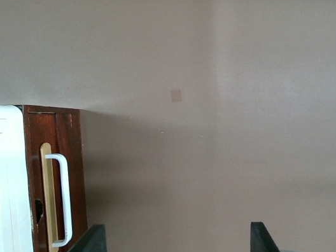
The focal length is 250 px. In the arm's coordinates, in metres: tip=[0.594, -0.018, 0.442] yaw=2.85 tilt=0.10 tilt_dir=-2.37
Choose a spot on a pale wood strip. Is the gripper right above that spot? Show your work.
Pale wood strip: pixel (46, 197)
Going straight down, the gripper lands at: (180, 143)
Gap right in the picture ≈ -0.234 m
Gap up in the picture ≈ -0.072 m
Picture right, in the arm's axes = (cos(yaw), sin(yaw)) = (cos(2.85), sin(2.85)) = (-0.958, 0.287)
Picture up, in the arm's axes = (-sin(yaw), cos(yaw)) = (-0.287, -0.958)
Move = gap right × picture right + gap up × picture up = -0.234 × (-0.958, 0.287) + (-0.072) × (-0.287, -0.958) = (0.245, 0.002) m
New position = tip + move = (0.594, -0.018) + (0.245, 0.002) = (0.839, -0.016) m
Distance to move = √(0.245² + 0.002²) = 0.245 m
Lined up (within 0.02 m)? 0.245 ≥ 0.02, so no
